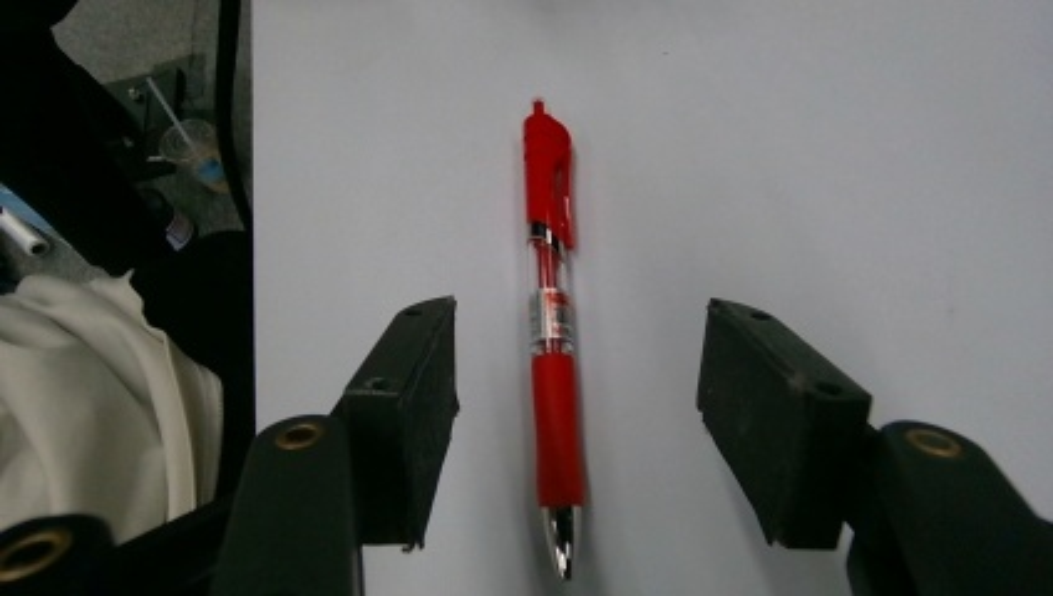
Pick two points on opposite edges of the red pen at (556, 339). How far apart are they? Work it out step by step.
Physical span ~ 1.1 cm
Endpoints: (533, 340), (573, 339)
Apparent span = sqrt((573 - 533)**2 + (340 - 339)**2) = 40 px
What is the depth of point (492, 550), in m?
0.14
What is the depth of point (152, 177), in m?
1.04
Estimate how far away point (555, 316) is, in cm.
15.2
